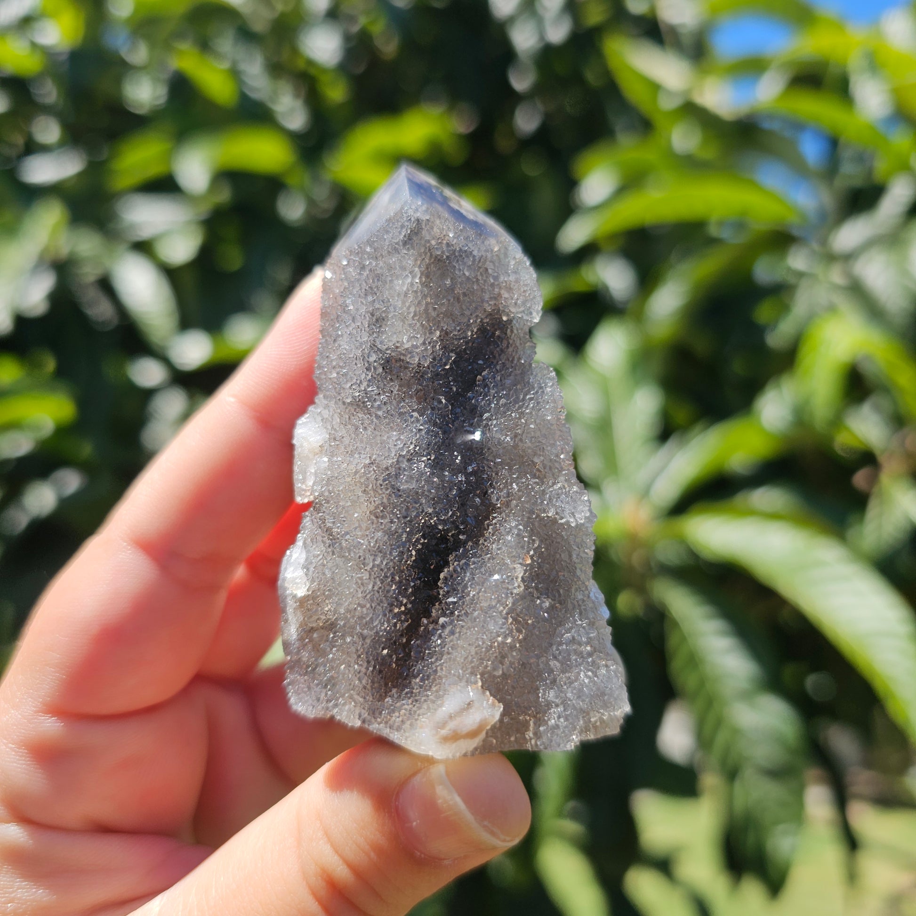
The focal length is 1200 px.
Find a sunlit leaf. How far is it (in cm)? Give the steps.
Location: (737, 729)
Endpoints: (677, 581), (784, 880)
Apparent size = √((784 - 677)² + (880 - 581)²) = 318 px
Physical size ≈ 15.0 cm
Depth = focal length × physical size / apparent size = 1200 × 15.0 / 318 = 56.6 cm
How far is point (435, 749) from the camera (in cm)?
39.6
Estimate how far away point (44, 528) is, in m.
0.71
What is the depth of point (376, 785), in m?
0.40
